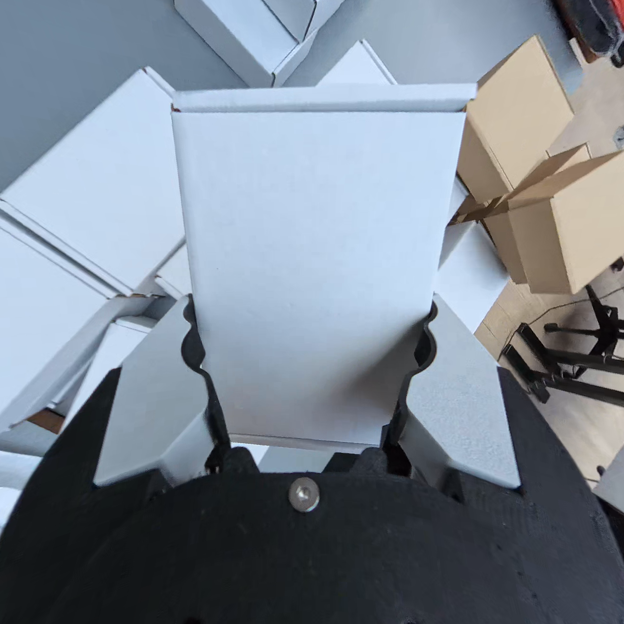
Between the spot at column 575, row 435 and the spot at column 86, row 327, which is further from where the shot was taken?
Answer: Of the two, the spot at column 86, row 327 and the spot at column 575, row 435, the farther is the spot at column 575, row 435.
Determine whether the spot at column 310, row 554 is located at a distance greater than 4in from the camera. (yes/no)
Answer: no
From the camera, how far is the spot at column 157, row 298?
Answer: The distance from the camera to the spot at column 157, row 298 is 13.9in.
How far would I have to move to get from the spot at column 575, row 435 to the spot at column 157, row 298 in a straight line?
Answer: The direct distance between the spot at column 575, row 435 and the spot at column 157, row 298 works out to 115.2in.
